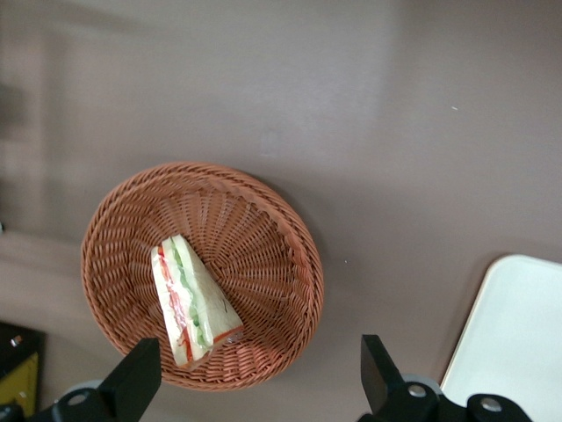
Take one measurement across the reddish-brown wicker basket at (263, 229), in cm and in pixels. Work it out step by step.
True span: about 29.3 cm
Edges: (99, 207), (308, 342)
Span in the image = sqrt((308 - 99)^2 + (342 - 207)^2) = 249 px
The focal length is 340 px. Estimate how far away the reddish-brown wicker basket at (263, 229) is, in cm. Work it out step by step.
Distance from the camera = focal length * true span / span in the image = 340 * 29.3 / 249 = 40.0 cm
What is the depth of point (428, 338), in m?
0.46
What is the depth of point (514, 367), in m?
0.46
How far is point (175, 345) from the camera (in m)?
0.35
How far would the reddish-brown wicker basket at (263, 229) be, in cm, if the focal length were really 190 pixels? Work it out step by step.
Distance from the camera = focal length * true span / span in the image = 190 * 29.3 / 249 = 22.4 cm
